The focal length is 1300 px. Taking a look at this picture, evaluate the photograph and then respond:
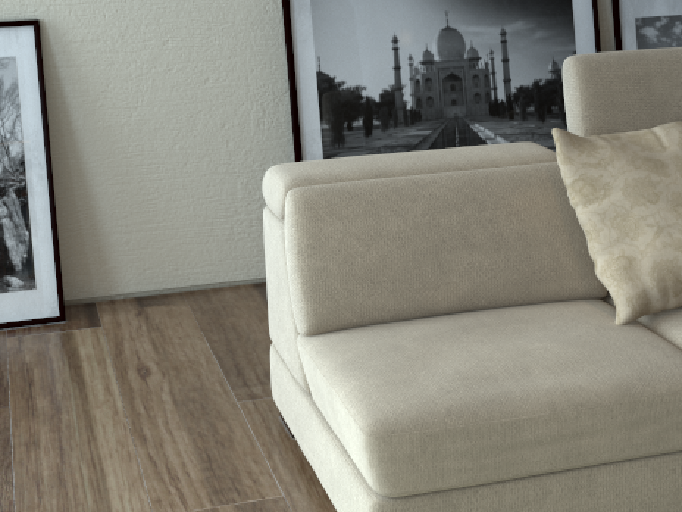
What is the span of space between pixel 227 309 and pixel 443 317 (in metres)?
1.51

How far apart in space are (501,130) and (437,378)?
2142 millimetres

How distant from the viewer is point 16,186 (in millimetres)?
4310

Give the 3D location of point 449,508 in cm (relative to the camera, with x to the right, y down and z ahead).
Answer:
(21, 50, 261)

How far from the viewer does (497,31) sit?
4.64 metres

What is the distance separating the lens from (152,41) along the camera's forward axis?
4.41 m

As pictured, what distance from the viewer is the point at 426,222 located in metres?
3.08

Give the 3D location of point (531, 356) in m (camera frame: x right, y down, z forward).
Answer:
(0.41, 0.21, 2.78)

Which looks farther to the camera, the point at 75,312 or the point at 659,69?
the point at 75,312

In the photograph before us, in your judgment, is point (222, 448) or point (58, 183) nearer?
point (222, 448)

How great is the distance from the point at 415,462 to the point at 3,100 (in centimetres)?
231

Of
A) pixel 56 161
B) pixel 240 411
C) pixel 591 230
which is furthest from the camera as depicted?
pixel 56 161

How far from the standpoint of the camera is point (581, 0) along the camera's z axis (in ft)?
15.5

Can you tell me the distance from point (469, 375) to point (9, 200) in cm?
215

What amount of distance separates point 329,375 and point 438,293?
1.31 feet

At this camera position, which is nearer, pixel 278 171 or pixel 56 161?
pixel 278 171

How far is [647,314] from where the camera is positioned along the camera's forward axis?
118 inches

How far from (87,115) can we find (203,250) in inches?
24.8

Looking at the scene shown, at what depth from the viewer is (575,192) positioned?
3.07 m

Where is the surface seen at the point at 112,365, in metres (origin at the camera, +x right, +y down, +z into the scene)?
(-0.68, 0.32, 3.98)

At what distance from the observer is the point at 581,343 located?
9.32ft

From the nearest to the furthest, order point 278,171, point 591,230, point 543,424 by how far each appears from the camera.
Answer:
point 543,424 < point 591,230 < point 278,171

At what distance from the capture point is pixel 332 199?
10.1ft
